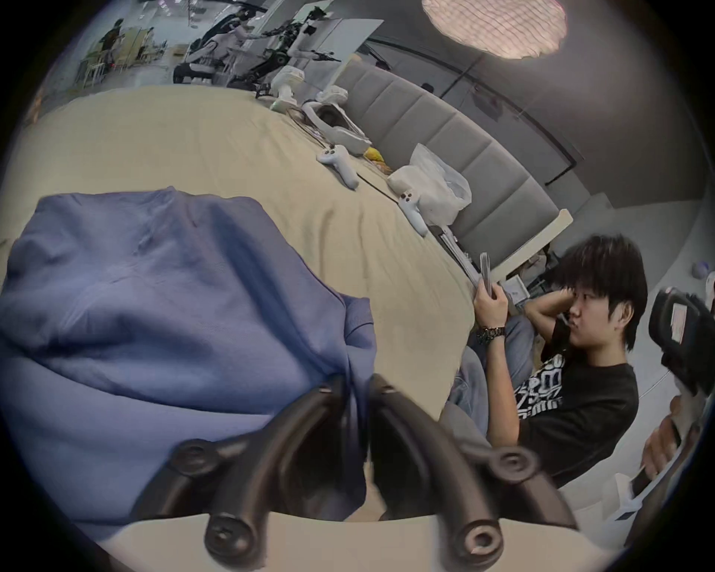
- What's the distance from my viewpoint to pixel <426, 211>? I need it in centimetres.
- approx. 55.1 centimetres
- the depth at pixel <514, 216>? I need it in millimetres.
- approx. 525 millimetres
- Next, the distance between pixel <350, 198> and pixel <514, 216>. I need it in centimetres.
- approx. 53.7 centimetres
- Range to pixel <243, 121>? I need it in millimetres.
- approx. 329 millimetres
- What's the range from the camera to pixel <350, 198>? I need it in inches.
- approx. 14.2 inches
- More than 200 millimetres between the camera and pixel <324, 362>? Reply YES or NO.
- NO
